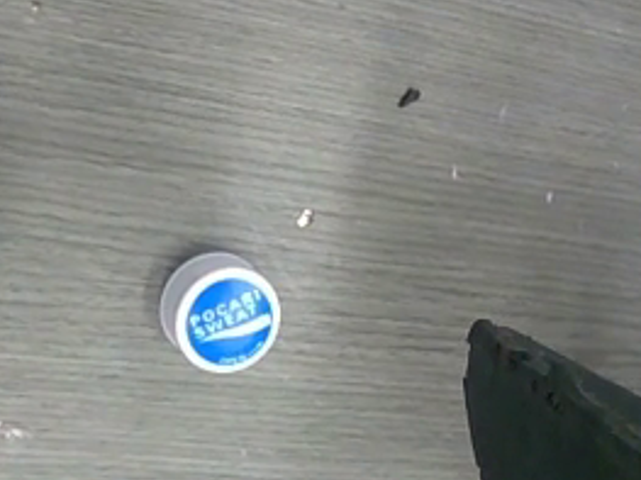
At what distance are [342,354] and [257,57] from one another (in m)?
0.091

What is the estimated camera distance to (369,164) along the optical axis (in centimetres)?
27.4

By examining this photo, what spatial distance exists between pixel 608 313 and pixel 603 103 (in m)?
0.068

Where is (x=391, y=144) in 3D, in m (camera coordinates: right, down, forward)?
(0.019, -0.027, 0.276)

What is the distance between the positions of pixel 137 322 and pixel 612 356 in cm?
16.0

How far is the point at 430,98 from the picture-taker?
278 mm

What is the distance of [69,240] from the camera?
0.804 ft

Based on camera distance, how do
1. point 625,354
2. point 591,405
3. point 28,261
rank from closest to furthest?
point 591,405 < point 28,261 < point 625,354

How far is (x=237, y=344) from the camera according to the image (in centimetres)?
25.4

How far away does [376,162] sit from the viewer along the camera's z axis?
10.83 inches

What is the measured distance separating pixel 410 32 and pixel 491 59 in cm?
2.7

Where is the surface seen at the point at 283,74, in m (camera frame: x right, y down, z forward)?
(-0.010, -0.045, 0.259)

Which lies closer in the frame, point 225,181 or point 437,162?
point 225,181

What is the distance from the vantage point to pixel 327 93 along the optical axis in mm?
265

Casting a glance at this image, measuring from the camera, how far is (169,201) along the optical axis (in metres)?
0.253

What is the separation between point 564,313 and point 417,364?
0.052m

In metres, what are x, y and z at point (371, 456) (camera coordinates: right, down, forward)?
(0.015, 0.066, 0.297)

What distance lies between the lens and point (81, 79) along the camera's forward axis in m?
0.237

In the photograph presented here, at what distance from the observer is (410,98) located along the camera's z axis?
0.275m

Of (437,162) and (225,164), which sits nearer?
(225,164)

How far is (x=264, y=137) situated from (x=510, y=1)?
0.272ft

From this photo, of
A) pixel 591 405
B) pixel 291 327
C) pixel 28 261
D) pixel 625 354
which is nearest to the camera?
pixel 591 405

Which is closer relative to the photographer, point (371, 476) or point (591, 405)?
point (591, 405)
